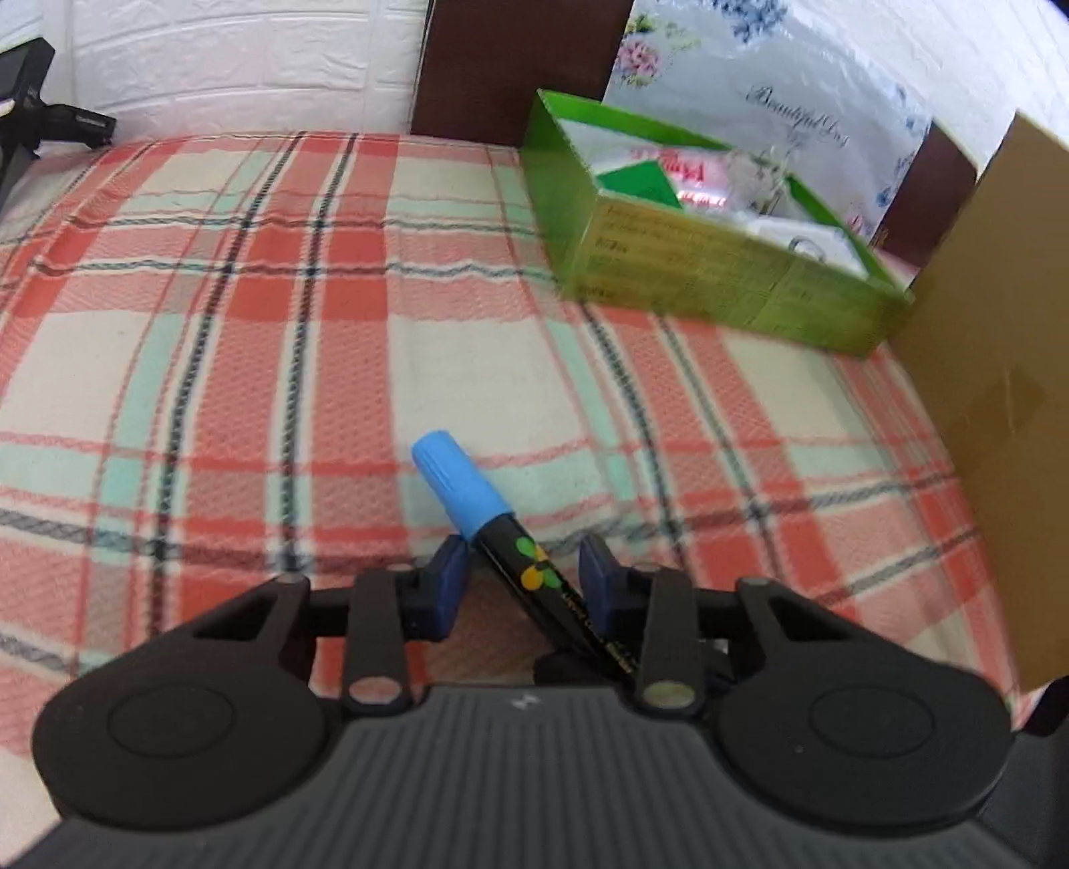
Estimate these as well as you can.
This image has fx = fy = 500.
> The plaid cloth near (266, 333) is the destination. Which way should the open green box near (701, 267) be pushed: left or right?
left
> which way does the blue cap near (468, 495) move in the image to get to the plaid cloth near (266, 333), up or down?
up
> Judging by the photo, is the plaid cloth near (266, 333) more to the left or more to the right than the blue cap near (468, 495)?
left
